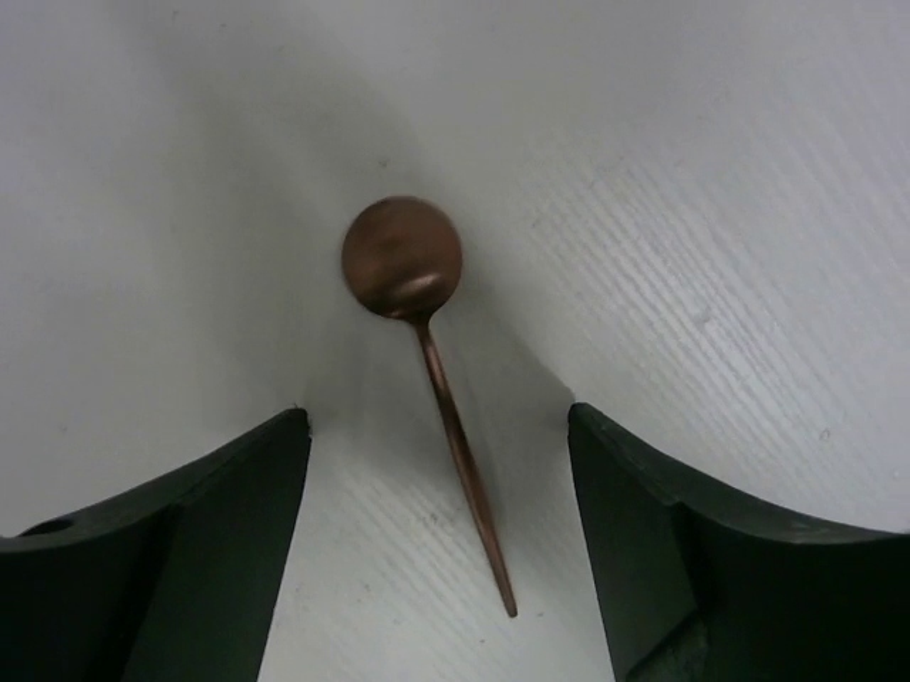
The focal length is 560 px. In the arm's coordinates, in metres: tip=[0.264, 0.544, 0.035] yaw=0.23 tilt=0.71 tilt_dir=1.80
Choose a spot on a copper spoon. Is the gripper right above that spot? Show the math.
Copper spoon: pixel (401, 259)
Where the gripper would land: (438, 414)
Error right in the image: about -0.009 m
Error up in the image: about 0.042 m
Image right, in the arm's axes = (cos(yaw), sin(yaw)) = (cos(0.23), sin(0.23)) = (0.974, 0.228)
Image up, in the arm's axes = (-sin(yaw), cos(yaw)) = (-0.228, 0.974)
Move = error right * image right + error up * image up = -0.009 * (0.974, 0.228) + 0.042 * (-0.228, 0.974) = (-0.018, 0.039) m
Goal = tip + move = (0.264, 0.544) + (-0.018, 0.039) = (0.246, 0.583) m
Length of the move = sqrt((-0.018)^2 + 0.039^2) = 0.043 m
Lined up (within 0.02 m)? 0.043 >= 0.02, so no
